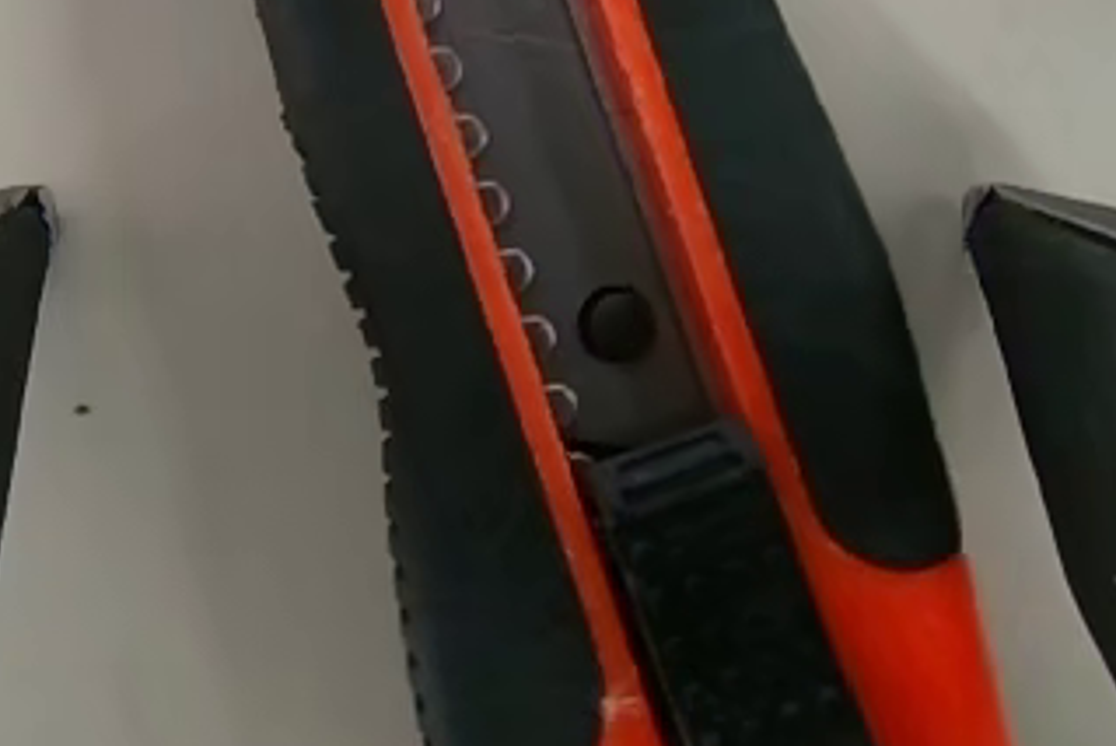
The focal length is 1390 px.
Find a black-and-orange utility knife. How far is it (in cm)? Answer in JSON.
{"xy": [708, 702], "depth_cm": 7.9}
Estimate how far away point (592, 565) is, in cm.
8.1
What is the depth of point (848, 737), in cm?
7.8
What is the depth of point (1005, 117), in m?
0.102
